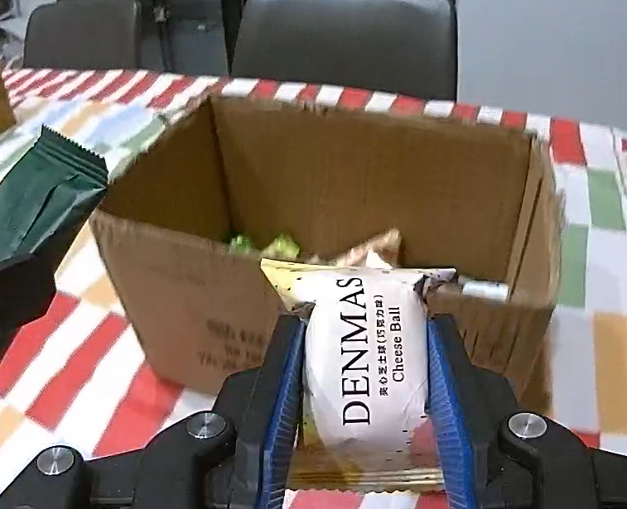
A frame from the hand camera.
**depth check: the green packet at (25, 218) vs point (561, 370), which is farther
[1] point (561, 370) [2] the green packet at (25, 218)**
[1]

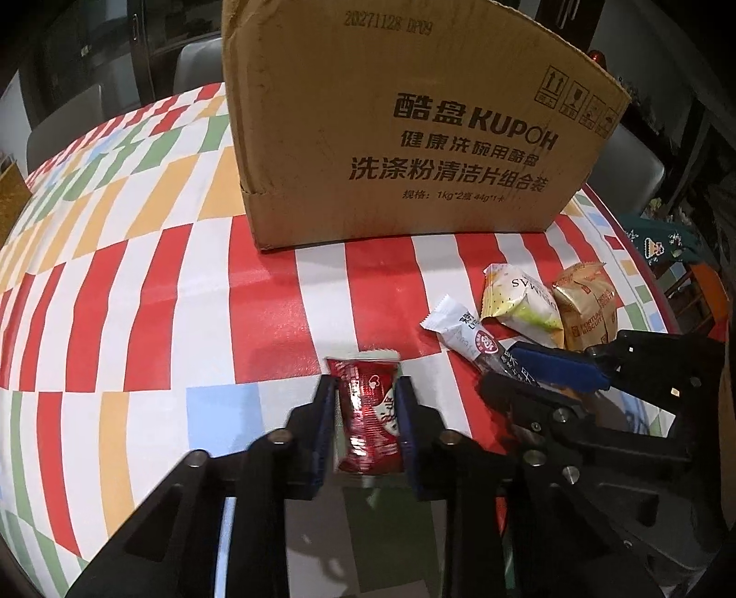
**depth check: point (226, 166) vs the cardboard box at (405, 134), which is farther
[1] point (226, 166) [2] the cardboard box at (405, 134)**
[1]

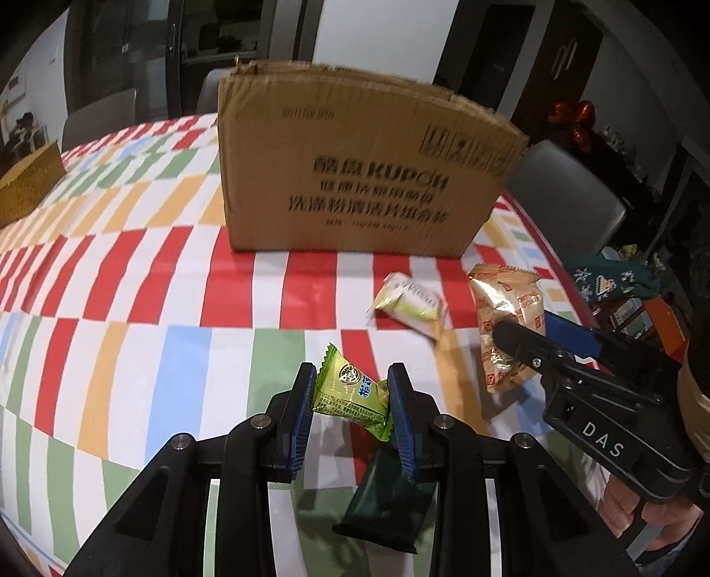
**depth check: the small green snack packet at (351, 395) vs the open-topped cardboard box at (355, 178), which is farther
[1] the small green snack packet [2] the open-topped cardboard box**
[2]

